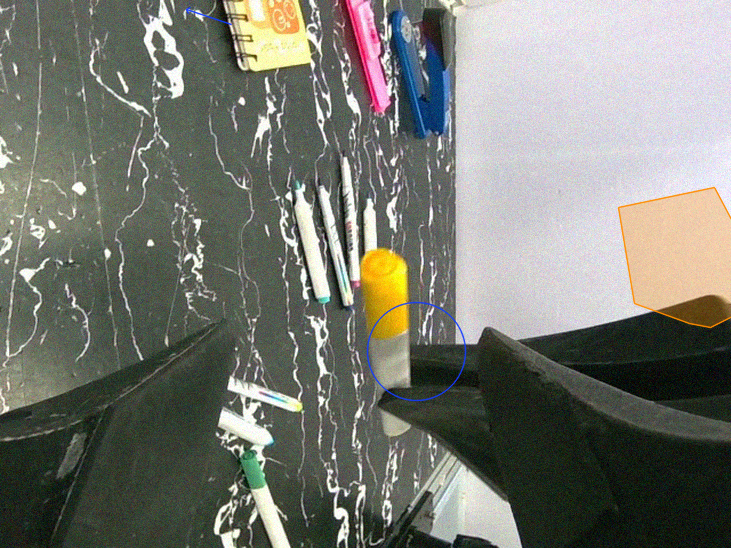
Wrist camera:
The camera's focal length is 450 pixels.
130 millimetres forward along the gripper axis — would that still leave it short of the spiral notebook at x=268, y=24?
Yes.
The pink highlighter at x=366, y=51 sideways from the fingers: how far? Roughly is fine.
Right 7 millimetres.
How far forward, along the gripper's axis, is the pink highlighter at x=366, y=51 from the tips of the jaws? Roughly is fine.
379 millimetres.
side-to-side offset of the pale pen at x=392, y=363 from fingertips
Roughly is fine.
Right 14 millimetres.
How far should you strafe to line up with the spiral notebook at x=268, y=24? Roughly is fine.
Left 64 millimetres.
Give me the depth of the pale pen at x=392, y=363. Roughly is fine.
152 millimetres.
